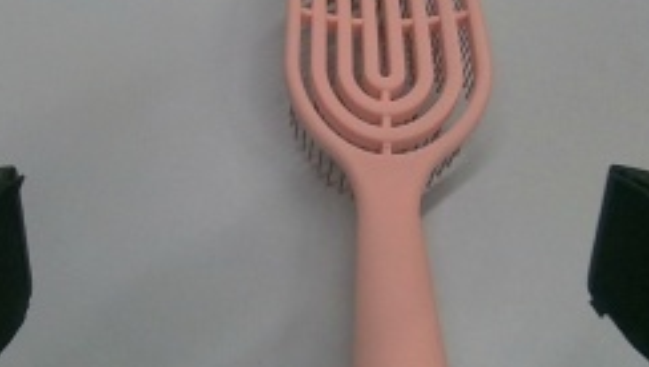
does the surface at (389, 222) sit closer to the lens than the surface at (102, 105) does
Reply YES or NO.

YES

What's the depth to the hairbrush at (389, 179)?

The depth is 0.194 meters.

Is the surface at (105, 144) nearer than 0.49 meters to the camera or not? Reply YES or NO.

YES

